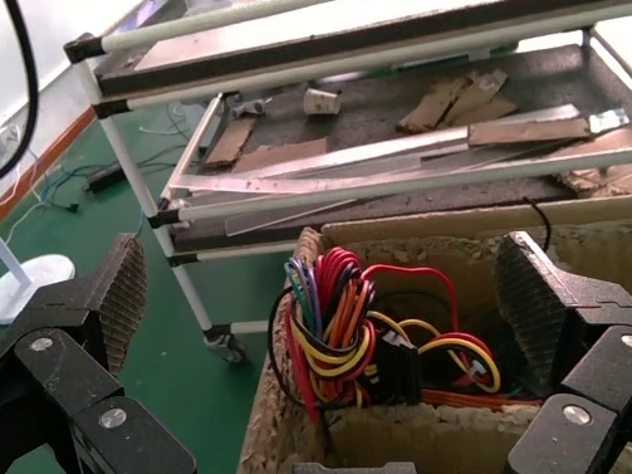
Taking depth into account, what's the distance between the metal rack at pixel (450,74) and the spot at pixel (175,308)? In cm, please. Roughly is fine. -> Roughly 114 centimetres.
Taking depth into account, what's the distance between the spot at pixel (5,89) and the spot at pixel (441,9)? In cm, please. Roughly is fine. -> Roughly 234 centimetres.
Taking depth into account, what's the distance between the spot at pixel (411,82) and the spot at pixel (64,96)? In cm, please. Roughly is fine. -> Roughly 227 centimetres.
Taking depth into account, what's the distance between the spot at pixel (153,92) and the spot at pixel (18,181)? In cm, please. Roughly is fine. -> Roughly 204 centimetres.
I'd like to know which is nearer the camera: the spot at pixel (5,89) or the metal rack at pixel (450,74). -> The metal rack at pixel (450,74).
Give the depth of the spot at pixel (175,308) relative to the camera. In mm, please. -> Roughly 1815 millimetres.
